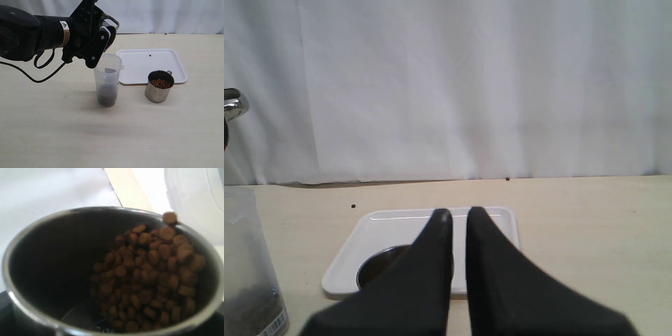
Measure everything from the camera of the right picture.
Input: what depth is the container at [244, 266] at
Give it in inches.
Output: It's about 13 inches away.
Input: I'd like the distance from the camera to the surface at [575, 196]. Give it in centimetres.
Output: It's roughly 64 centimetres from the lens.
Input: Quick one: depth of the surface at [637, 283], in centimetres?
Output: Depth: 42 centimetres.
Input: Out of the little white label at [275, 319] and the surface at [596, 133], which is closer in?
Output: The little white label at [275, 319], it seems.
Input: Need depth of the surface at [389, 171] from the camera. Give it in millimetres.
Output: Looks like 749 millimetres.
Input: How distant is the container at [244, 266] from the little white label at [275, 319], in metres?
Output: Estimated: 0.09 metres.
